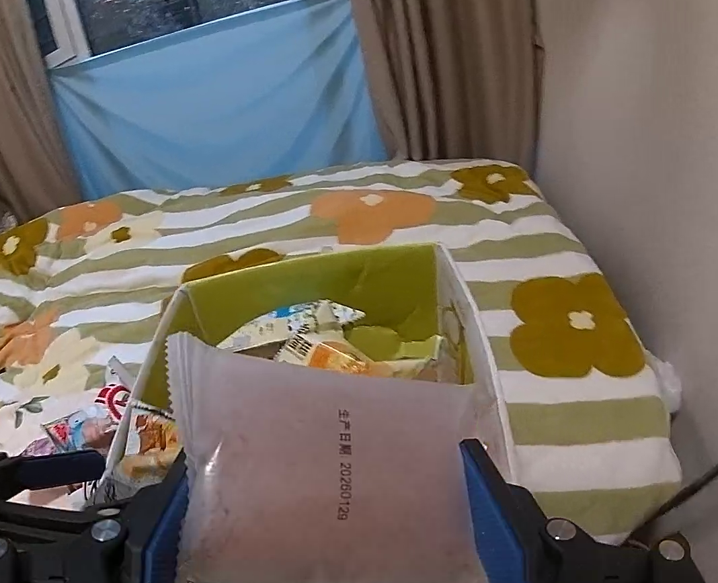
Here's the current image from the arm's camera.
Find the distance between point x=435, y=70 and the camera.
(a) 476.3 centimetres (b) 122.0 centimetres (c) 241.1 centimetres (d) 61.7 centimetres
b
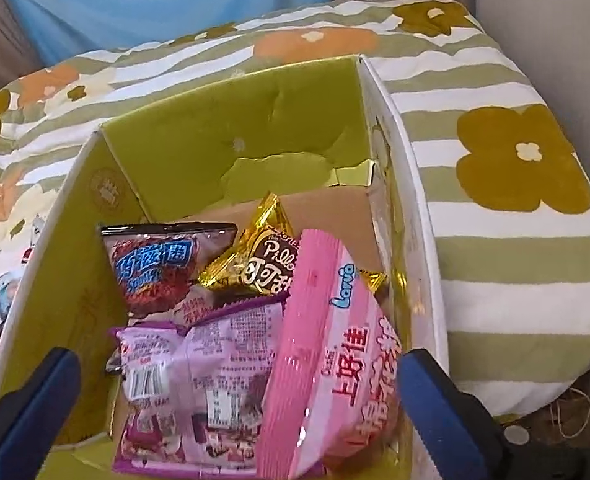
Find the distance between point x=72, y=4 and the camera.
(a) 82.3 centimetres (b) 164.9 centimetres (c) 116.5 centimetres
c
